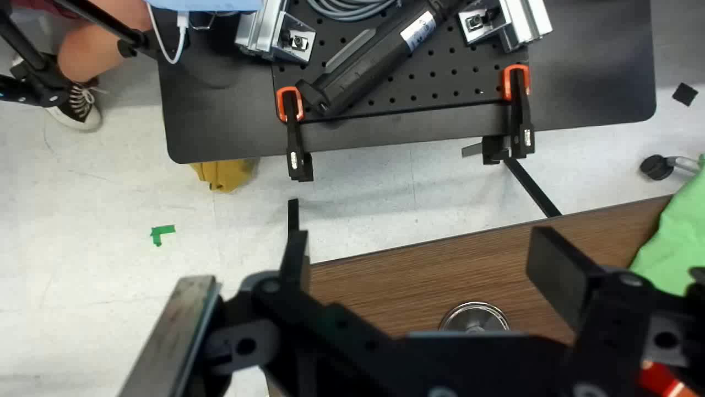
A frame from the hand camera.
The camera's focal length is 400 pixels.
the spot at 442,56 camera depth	480 millimetres
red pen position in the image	red pen not visible
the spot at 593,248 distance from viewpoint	532 millimetres
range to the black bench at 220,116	507 millimetres
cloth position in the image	680,237
